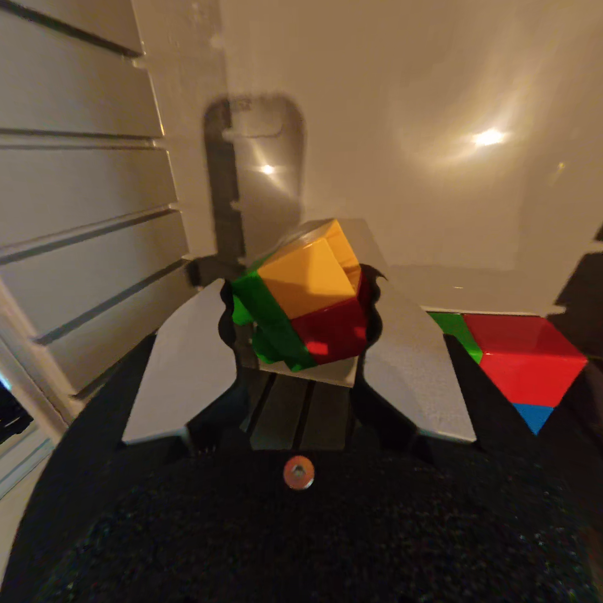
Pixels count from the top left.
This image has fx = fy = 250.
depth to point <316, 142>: 0.117 metres
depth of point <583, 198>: 0.105 metres
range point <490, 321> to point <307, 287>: 0.100 metres
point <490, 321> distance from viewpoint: 0.133 metres
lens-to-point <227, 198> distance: 0.141 metres
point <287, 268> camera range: 0.111 metres
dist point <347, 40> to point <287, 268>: 0.091 metres
